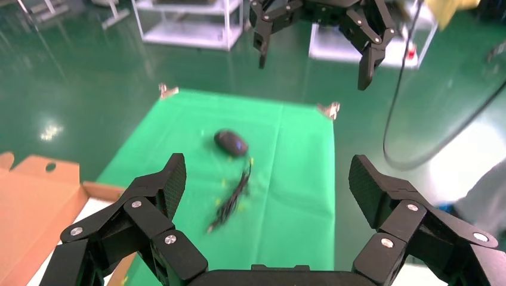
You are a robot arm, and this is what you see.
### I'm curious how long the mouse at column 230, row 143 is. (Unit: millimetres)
90 mm

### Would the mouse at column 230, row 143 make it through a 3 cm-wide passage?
No

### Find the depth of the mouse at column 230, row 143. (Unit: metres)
0.645 m

